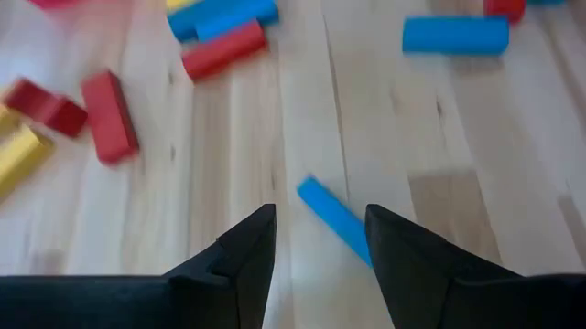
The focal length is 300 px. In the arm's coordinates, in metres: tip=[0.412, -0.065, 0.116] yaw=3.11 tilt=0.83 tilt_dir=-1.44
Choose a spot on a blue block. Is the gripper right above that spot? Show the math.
Blue block: pixel (334, 220)
Where the gripper would land: (338, 262)
Error right in the picture ≈ 0.000 m
Error up in the picture ≈ 0.021 m
Picture right, in the arm's axes = (cos(yaw), sin(yaw)) = (cos(3.11), sin(3.11)) = (-1.000, 0.032)
Picture up, in the arm's axes = (-sin(yaw), cos(yaw)) = (-0.032, -1.000)
Move = error right · picture right + error up · picture up = 0.000 · (-1.000, 0.032) + 0.021 · (-0.032, -1.000) = (-0.001, -0.021) m
New position = tip + move = (0.412, -0.065) + (-0.001, -0.021) = (0.411, -0.086) m
Length of the move = √((-0.001)² + (-0.021)²) = 0.021 m
Lined up (within 0.02 m)? 0.021 ≥ 0.02, so no
